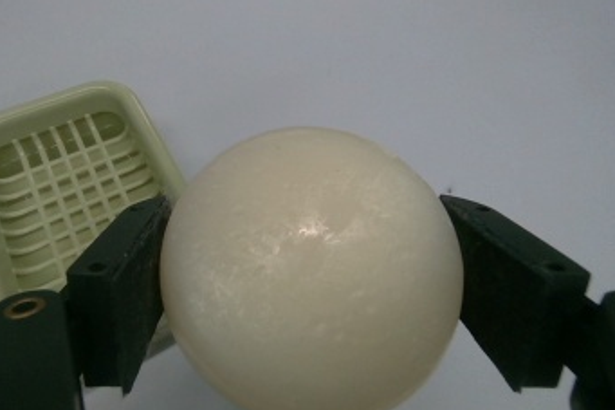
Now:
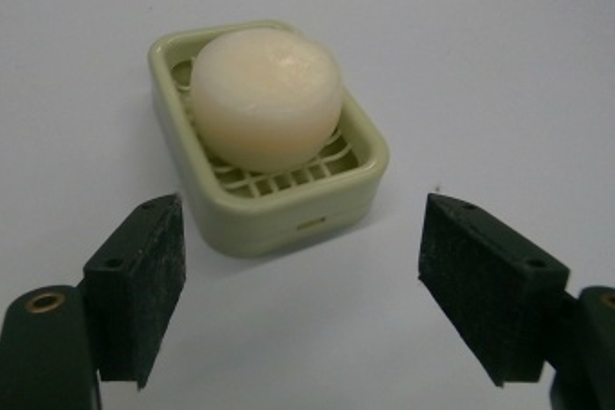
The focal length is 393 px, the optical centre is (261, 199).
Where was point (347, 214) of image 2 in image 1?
hidden
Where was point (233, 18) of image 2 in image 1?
[88, 56]
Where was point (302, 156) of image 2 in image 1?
hidden
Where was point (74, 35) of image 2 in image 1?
out of view
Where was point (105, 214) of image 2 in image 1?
out of view
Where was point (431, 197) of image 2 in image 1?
on the gripper
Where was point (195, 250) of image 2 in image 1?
hidden
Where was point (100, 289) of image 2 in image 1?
on the gripper
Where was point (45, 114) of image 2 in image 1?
out of view
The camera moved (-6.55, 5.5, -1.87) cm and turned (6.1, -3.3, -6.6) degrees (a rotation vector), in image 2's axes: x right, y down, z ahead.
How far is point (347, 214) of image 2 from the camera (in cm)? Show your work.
Match in image 1: hidden, so can't triangulate
Depth ≈ 17.6 cm
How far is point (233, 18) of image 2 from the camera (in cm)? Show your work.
Match in image 1: (88, 56)
Lens distortion: small
With the camera's turn undone = (88, 56) rotated by (-6.1, 3.3, 6.6) degrees = (134, 88)
Shift in x = 134 - 233 = -99 px
Pixels from centre = 134 - 261 = -127 px
Depth = (focal length × move right - pixels from centre × move ahead) / shift = (393 × (-6.55) - (-127) × (-1.87)) / (-99) = (-2574.15 - 237.49) / (-99) = -2811.64 / (-99) = 28.4 cm
